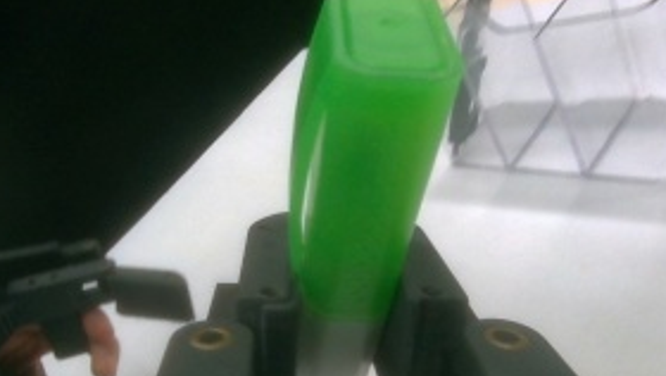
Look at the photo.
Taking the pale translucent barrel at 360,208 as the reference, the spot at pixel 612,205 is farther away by 175 mm.
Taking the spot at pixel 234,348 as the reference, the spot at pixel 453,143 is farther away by 245 mm.
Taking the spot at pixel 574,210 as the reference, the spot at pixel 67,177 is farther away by 814 mm.
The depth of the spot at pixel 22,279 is 227 mm.
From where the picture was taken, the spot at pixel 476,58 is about 248 mm away.
